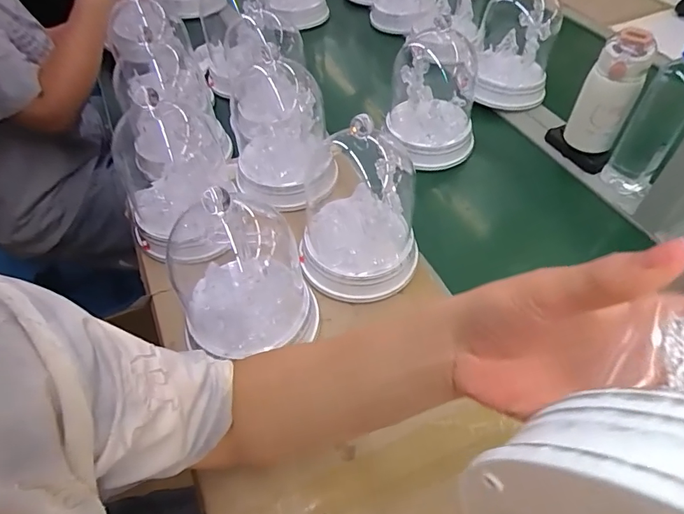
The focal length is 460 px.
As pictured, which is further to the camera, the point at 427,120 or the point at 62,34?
the point at 62,34

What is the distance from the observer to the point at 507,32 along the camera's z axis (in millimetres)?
822

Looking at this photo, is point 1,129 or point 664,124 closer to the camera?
point 664,124

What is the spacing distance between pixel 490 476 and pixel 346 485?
32.8 centimetres

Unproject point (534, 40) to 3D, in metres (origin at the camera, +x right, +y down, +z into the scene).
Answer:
(0.331, -0.372, 0.787)

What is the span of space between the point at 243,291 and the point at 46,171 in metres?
0.650

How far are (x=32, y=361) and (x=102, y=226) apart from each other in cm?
85.9

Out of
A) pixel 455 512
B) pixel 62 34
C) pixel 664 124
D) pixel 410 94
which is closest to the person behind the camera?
pixel 455 512

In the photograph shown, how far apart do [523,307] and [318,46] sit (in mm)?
1001

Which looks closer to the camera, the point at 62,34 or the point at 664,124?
the point at 664,124

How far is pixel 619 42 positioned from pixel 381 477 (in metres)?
0.617

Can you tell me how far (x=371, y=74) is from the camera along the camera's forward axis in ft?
3.653

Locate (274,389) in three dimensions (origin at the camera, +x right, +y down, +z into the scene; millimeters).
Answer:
(-53, 104, 360)

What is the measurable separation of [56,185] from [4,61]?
0.277 metres

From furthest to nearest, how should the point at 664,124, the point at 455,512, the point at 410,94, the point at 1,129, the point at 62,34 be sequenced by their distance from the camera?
1. the point at 62,34
2. the point at 1,129
3. the point at 410,94
4. the point at 664,124
5. the point at 455,512

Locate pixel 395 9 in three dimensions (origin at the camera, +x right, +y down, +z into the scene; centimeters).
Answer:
(12.4, -56.8, 105.4)

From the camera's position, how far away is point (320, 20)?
107.8 cm

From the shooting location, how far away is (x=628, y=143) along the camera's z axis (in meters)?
0.659

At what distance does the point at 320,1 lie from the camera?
1.093 meters

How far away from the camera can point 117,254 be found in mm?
1046

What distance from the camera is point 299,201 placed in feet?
2.166

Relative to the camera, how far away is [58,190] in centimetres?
93.7

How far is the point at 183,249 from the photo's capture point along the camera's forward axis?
22.58 inches
